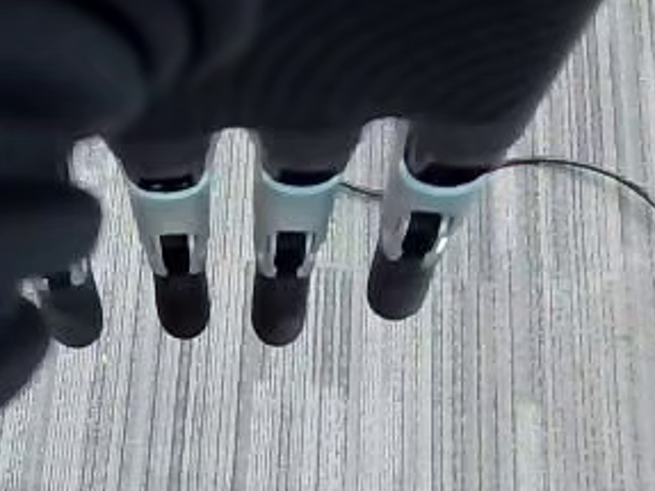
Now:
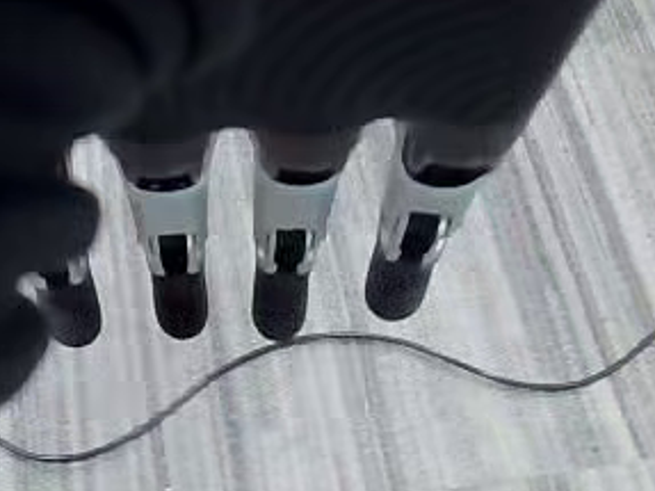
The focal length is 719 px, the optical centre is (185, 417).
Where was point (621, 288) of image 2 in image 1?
hidden
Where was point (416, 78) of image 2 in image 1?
on the gripper
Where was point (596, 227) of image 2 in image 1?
hidden
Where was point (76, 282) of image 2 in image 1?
on the gripper
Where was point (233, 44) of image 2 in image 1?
on the gripper
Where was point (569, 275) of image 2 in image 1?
hidden
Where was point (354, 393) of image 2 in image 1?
hidden
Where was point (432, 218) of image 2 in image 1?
on the gripper
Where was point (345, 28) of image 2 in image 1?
on the gripper
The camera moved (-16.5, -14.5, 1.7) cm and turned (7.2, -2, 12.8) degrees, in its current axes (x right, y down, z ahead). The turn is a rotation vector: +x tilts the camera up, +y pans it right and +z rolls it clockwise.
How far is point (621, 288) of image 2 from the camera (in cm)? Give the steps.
Match in image 1: hidden, so can't triangulate
Estimated depth: about 72.3 cm
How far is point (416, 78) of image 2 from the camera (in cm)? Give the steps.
Match in image 1: it moves with the camera, so can't triangulate
Estimated depth: about 8.3 cm
